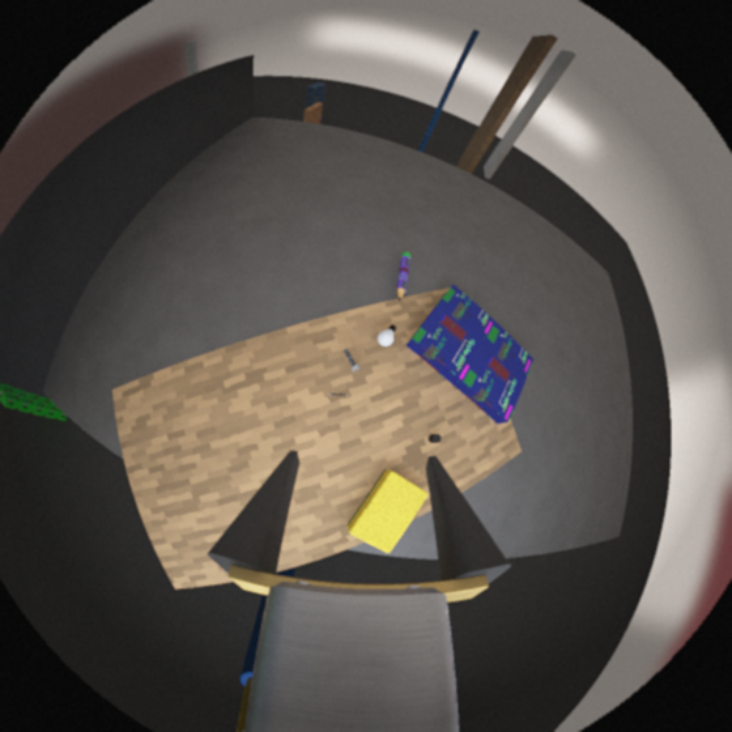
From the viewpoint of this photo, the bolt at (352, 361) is 0.41 meters away.
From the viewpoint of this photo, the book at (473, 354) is 0.44 meters away.
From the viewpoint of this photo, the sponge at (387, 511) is 0.33 meters away.
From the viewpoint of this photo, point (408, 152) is 0.67 meters away.
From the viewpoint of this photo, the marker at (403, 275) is 0.47 meters away.
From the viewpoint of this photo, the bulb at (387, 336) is 0.42 meters away.
